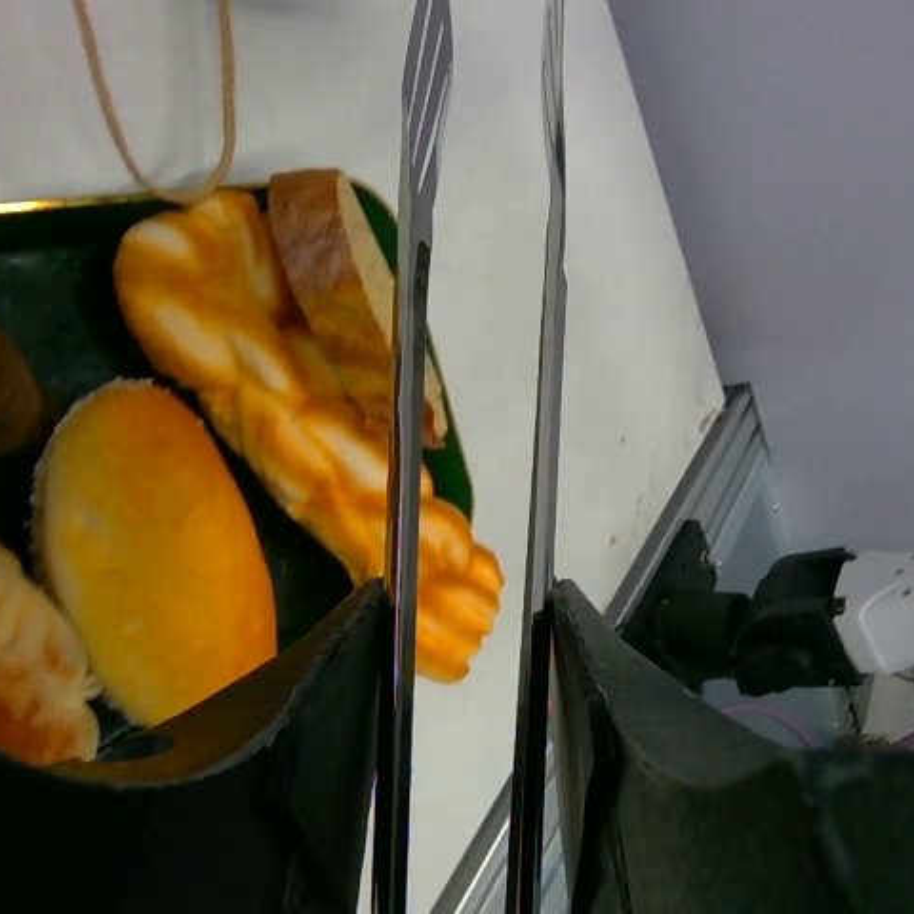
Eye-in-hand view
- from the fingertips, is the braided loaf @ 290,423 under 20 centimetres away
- Yes
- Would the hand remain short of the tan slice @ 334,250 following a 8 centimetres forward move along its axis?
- Yes
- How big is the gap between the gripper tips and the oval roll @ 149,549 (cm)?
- Right now, the oval roll @ 149,549 is 12.0 centimetres from the gripper tips.
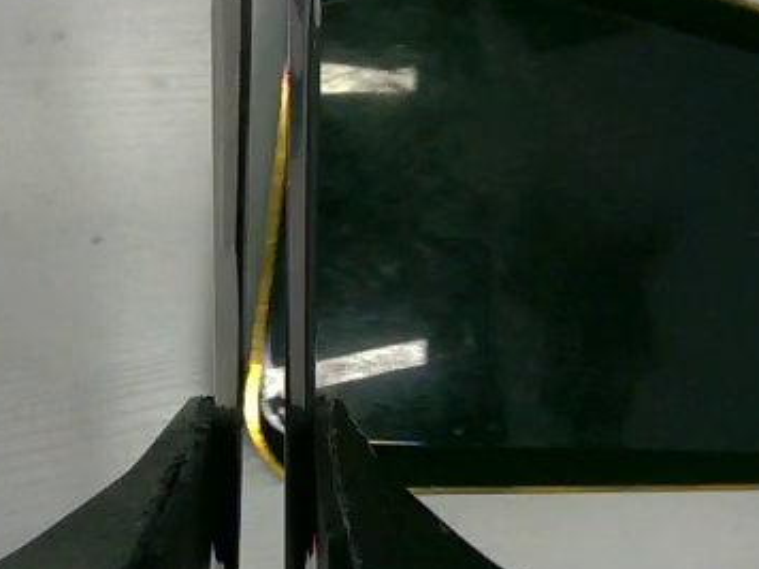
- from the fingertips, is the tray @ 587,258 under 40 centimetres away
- Yes
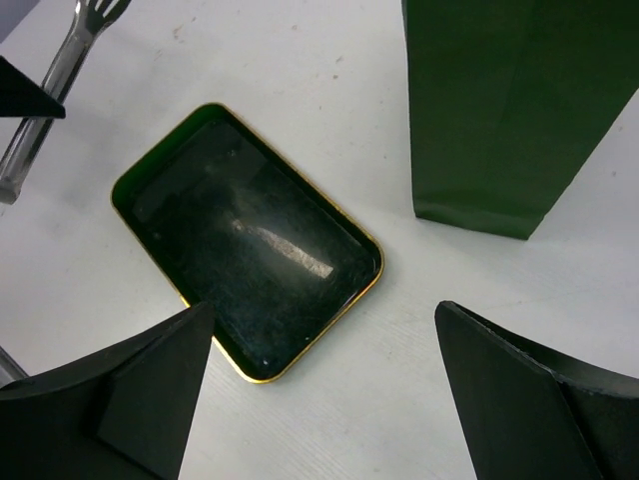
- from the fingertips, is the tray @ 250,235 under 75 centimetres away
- Yes
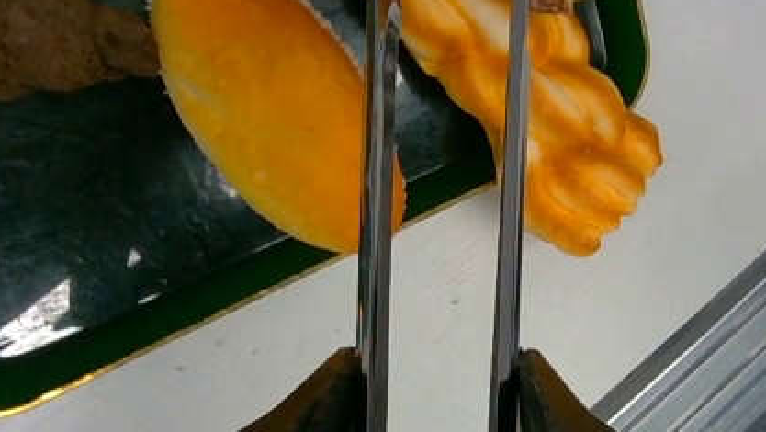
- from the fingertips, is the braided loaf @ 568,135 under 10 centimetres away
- No
